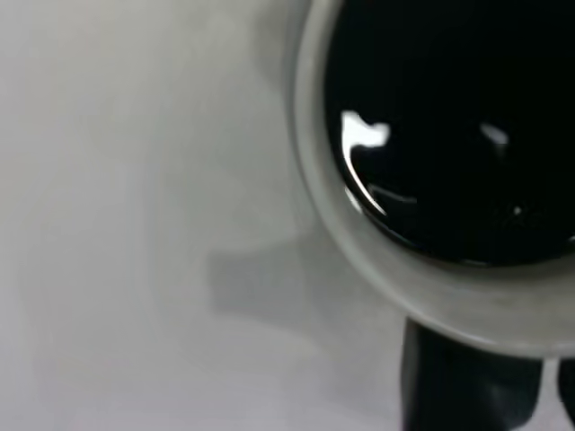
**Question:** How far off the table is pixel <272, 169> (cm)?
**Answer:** 0.0

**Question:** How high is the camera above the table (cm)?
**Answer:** 19.3

